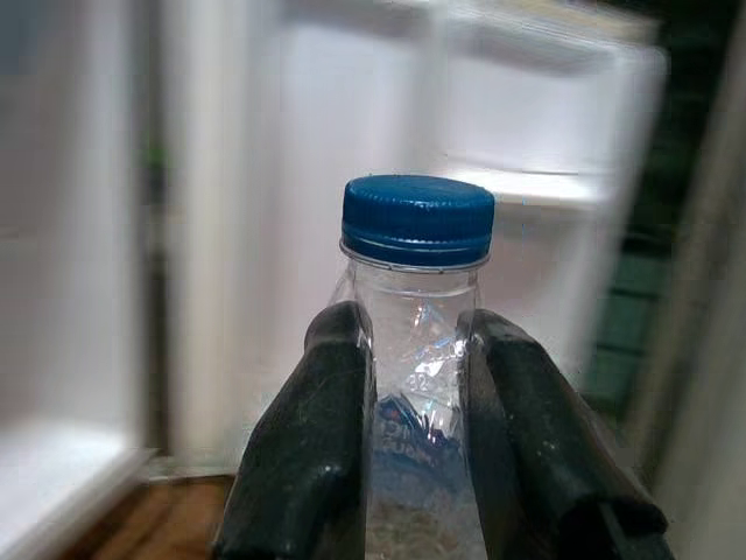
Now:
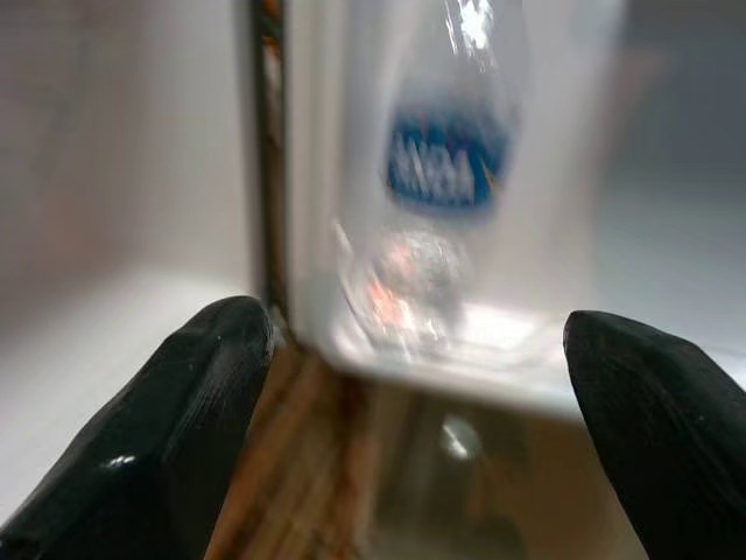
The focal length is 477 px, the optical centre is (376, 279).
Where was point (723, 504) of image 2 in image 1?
on the gripper
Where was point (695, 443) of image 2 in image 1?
on the gripper
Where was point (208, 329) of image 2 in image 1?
on the gripper
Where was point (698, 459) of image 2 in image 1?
on the gripper
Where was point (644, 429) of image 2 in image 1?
on the gripper
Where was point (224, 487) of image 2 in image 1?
on the gripper
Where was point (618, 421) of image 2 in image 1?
on the gripper
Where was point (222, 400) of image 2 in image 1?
on the gripper
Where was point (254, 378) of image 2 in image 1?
on the gripper
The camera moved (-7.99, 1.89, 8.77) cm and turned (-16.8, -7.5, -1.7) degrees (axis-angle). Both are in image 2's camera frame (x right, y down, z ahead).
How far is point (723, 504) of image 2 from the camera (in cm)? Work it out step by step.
Same point in image 1: it moves with the camera, so can't triangulate
Depth ≈ 6.0 cm
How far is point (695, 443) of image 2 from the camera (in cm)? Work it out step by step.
Same point in image 1: it moves with the camera, so can't triangulate
Depth ≈ 6.3 cm
